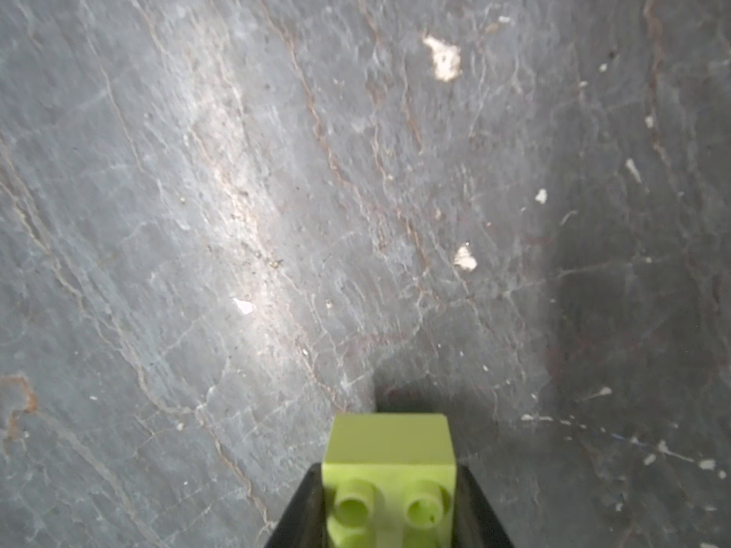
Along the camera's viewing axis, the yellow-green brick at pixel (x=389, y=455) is 3.3 inches out.
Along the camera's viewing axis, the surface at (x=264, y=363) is 4.8 inches out.
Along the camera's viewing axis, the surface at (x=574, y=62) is 3.5 inches out.
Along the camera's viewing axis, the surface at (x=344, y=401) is 4.8 inches out.
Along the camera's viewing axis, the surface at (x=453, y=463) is 3.2 inches out.
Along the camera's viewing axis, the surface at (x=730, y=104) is 3.4 inches out.
